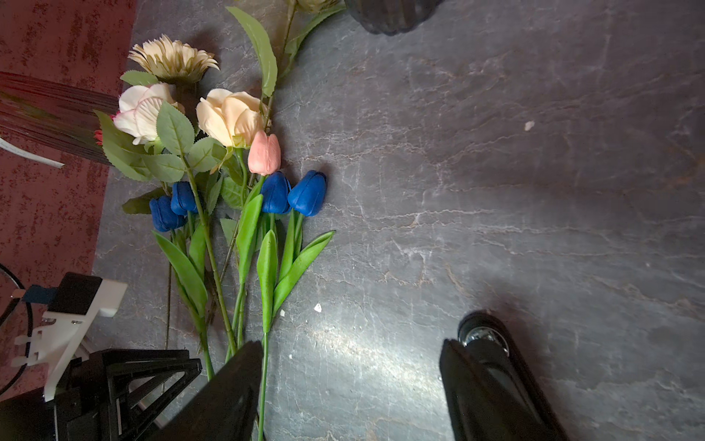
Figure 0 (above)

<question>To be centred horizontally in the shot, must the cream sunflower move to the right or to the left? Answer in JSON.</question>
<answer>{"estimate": "right"}</answer>
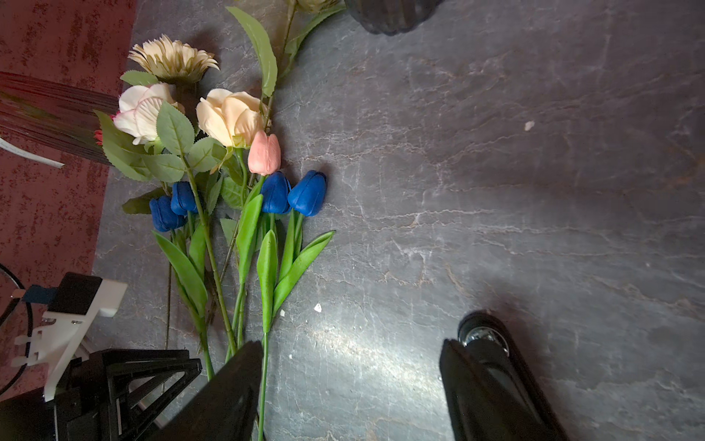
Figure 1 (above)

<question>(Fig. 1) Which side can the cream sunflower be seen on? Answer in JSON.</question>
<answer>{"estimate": "left"}</answer>
